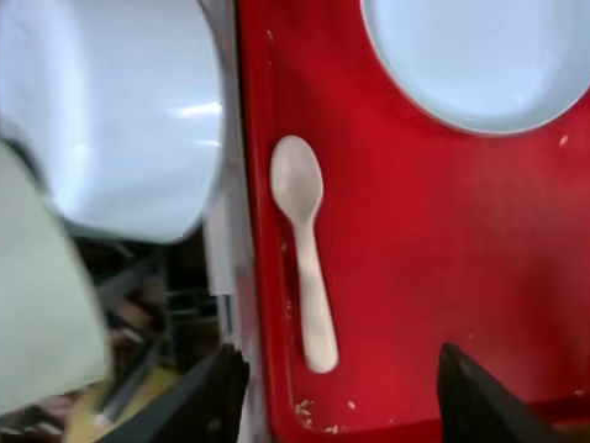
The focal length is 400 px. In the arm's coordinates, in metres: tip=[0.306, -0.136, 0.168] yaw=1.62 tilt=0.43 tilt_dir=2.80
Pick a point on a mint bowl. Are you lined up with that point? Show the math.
Mint bowl: pixel (14, 284)
Spot straight below the gripper: (295, 258)
Error right in the picture ≈ -0.105 m
Error up in the picture ≈ 0.008 m (as if seen from straight overhead; perspective puts the point's pixel below the landing spot)
Picture right, in the arm's axes = (cos(yaw), sin(yaw)) = (cos(1.62), sin(1.62)) = (-0.049, 0.999)
Picture up, in the arm's axes = (-sin(yaw), cos(yaw)) = (-0.999, -0.049)
Move = error right × picture right + error up × picture up = -0.105 × (-0.049, 0.999) + 0.008 × (-0.999, -0.049) = (-0.003, -0.105) m
New position = tip + move = (0.306, -0.136) + (-0.003, -0.105) = (0.303, -0.241) m
Distance to move = √((-0.003)² + (-0.105)²) = 0.105 m
Lined up (within 0.02 m)? 0.105 ≥ 0.02, so no
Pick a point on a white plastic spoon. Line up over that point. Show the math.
White plastic spoon: pixel (307, 267)
Spot straight below the gripper: (295, 258)
Error right in the picture ≈ 0.008 m
Error up in the picture ≈ -0.005 m
Picture right, in the arm's axes = (cos(yaw), sin(yaw)) = (cos(1.62), sin(1.62)) = (-0.049, 0.999)
Picture up, in the arm's axes = (-sin(yaw), cos(yaw)) = (-0.999, -0.049)
Move = error right × picture right + error up × picture up = 0.008 × (-0.049, 0.999) + (-0.005) × (-0.999, -0.049) = (0.005, 0.008) m
New position = tip + move = (0.306, -0.136) + (0.005, 0.008) = (0.311, -0.128) m
Distance to move = √(0.005² + 0.008²) = 0.009 m
Already lined up (within 0.02 m)? 0.009 < 0.02, so yes
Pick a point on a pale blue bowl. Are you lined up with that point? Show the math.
Pale blue bowl: pixel (114, 111)
Spot straight below the gripper: (295, 258)
Error right in the picture ≈ -0.067 m
Error up in the picture ≈ 0.067 m
Picture right, in the arm's axes = (cos(yaw), sin(yaw)) = (cos(1.62), sin(1.62)) = (-0.049, 0.999)
Picture up, in the arm's axes = (-sin(yaw), cos(yaw)) = (-0.999, -0.049)
Move = error right × picture right + error up × picture up = -0.067 × (-0.049, 0.999) + 0.067 × (-0.999, -0.049) = (-0.064, -0.070) m
New position = tip + move = (0.306, -0.136) + (-0.064, -0.070) = (0.242, -0.206) m
Distance to move = √((-0.064)² + (-0.070)²) = 0.095 m
Lined up (within 0.02 m)? 0.095 ≥ 0.02, so no
